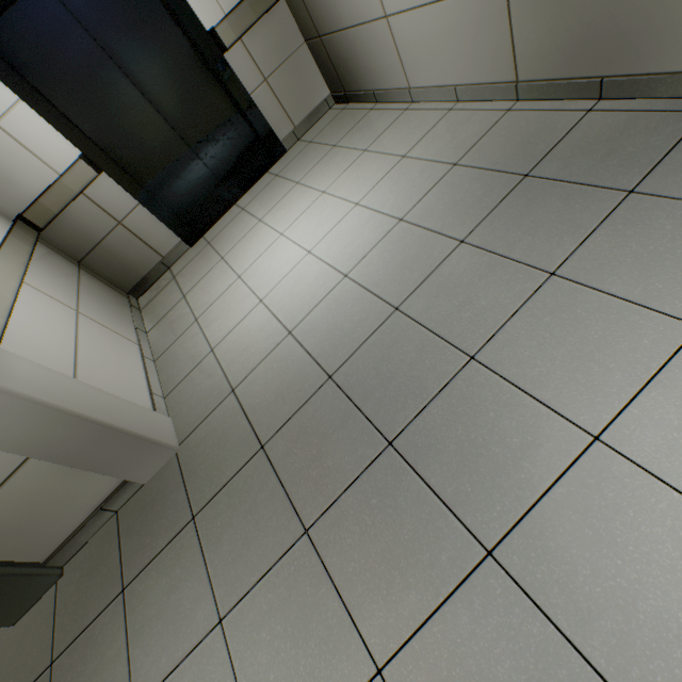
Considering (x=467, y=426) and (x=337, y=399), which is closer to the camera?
(x=467, y=426)

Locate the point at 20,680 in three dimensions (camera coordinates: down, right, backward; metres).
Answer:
(1.75, -1.65, -1.76)

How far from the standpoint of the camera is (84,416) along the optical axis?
168cm

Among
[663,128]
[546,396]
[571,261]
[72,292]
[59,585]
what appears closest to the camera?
[546,396]

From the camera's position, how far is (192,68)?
3121 mm

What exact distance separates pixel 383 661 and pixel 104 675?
137 centimetres

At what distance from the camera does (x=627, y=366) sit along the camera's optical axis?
45.4 inches

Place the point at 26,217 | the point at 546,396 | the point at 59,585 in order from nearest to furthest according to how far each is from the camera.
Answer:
the point at 546,396
the point at 59,585
the point at 26,217

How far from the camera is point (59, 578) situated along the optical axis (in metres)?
2.01

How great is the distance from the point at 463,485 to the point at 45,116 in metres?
3.88

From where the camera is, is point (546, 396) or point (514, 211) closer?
point (546, 396)

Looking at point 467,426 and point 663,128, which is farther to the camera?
point 663,128

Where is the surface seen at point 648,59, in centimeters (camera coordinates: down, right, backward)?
(-131, 143, -158)

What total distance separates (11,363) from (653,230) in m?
2.82

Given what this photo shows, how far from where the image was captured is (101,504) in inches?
79.0

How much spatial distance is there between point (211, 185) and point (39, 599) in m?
3.61

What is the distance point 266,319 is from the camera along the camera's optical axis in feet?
7.64

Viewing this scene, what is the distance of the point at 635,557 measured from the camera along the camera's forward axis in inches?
36.1

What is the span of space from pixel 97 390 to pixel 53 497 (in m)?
0.59

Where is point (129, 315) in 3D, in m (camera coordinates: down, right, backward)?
(-0.24, -1.99, -3.21)

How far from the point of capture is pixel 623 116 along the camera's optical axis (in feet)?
5.60

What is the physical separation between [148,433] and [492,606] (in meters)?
1.84

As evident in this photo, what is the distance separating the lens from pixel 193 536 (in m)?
1.69
